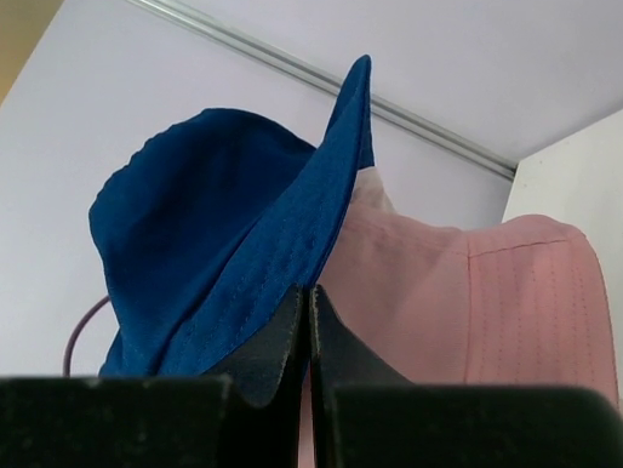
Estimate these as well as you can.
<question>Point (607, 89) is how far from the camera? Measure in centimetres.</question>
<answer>68.4 centimeters</answer>
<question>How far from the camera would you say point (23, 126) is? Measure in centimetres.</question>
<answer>81.9 centimeters</answer>
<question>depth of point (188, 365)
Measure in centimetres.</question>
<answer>15.8 centimeters</answer>
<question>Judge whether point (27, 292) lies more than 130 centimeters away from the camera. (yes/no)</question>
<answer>no</answer>
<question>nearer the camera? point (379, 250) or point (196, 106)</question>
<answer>point (379, 250)</answer>
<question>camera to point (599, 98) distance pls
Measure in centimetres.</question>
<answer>70.8 centimeters</answer>
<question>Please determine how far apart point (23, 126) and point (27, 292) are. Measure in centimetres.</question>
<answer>28.8 centimeters</answer>
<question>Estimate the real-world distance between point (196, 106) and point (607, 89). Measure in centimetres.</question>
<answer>67.7 centimeters</answer>
